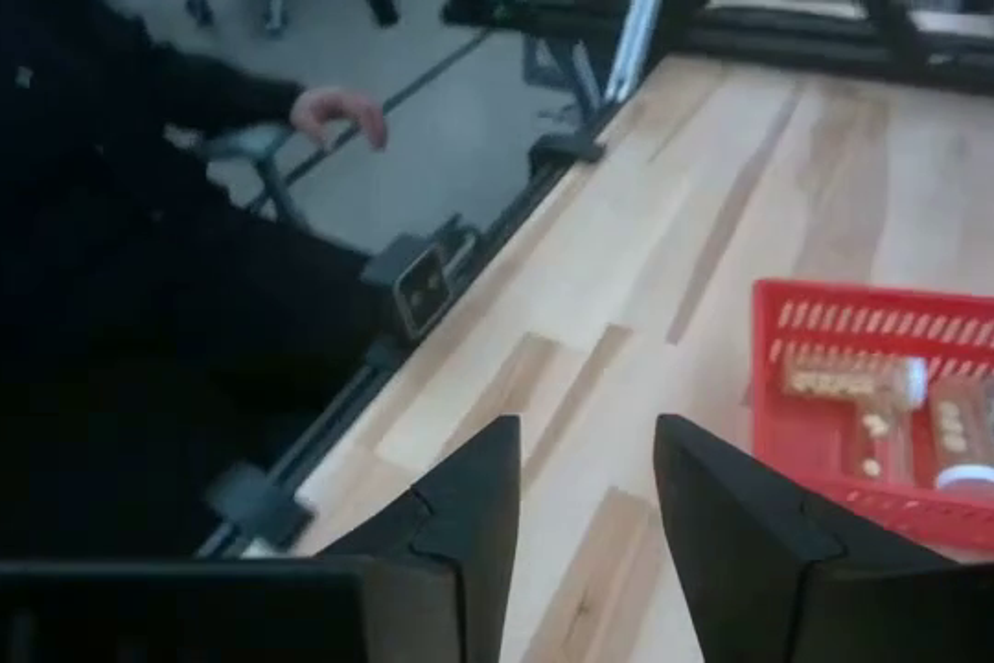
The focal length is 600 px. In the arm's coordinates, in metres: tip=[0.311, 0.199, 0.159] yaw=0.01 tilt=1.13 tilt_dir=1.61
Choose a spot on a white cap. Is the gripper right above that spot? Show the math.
White cap: at (978, 481)
Spot straight below the gripper: below the image
Error right in the image ≈ 0.173 m
Error up in the image ≈ 0.070 m
Image right, in the arm's axes = (cos(yaw), sin(yaw)) = (cos(0.01), sin(0.01)) = (1.000, 0.010)
Image up, in the arm's axes = (-sin(yaw), cos(yaw)) = (-0.010, 1.000)
Move = error right × image right + error up × image up = 0.173 × (1.000, 0.010) + 0.070 × (-0.010, 1.000) = (0.172, 0.072) m
Target = tip + move = (0.311, 0.199) + (0.172, 0.072) = (0.483, 0.271) m
Length of the move = √(0.172² + 0.072²) = 0.186 m
Lined up (within 0.02 m)? 0.186 ≥ 0.02, so no
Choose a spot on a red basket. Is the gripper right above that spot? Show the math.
Red basket: at (978, 334)
Spot straight below the gripper: below the image
Error right in the image ≈ 0.202 m
Error up in the image ≈ 0.142 m
Image right, in the arm's axes = (cos(yaw), sin(yaw)) = (cos(0.01), sin(0.01)) = (1.000, 0.010)
Image up, in the arm's axes = (-sin(yaw), cos(yaw)) = (-0.010, 1.000)
Move = error right × image right + error up × image up = 0.202 × (1.000, 0.010) + 0.142 × (-0.010, 1.000) = (0.201, 0.144) m
Target = tip + move = (0.311, 0.199) + (0.201, 0.144) = (0.512, 0.343) m
Length of the move = √(0.201² + 0.144²) = 0.247 m
Lined up (within 0.02 m)? 0.247 ≥ 0.02, so no
